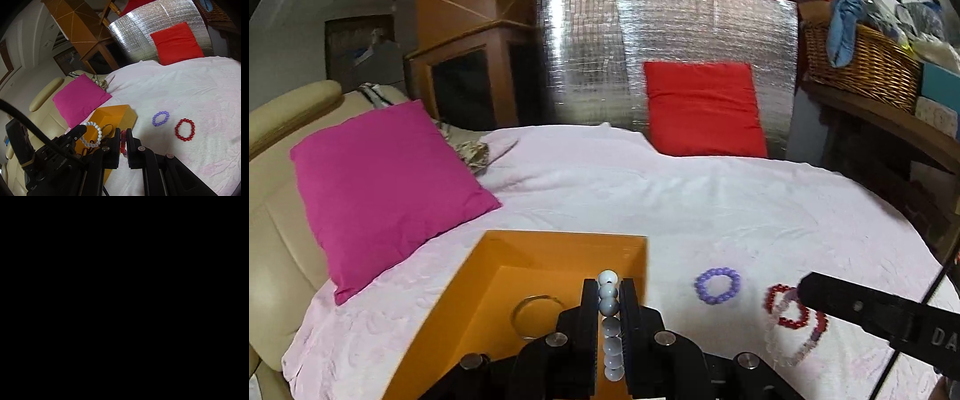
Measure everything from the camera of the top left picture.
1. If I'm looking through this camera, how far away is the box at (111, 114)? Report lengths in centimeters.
41.3
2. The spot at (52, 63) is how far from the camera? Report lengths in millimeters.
3120
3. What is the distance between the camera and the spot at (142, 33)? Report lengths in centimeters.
70.5
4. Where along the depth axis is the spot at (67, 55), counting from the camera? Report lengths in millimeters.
3668
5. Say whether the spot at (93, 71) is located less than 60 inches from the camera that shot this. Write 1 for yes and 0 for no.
1
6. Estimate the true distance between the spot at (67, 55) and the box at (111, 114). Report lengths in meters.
5.013
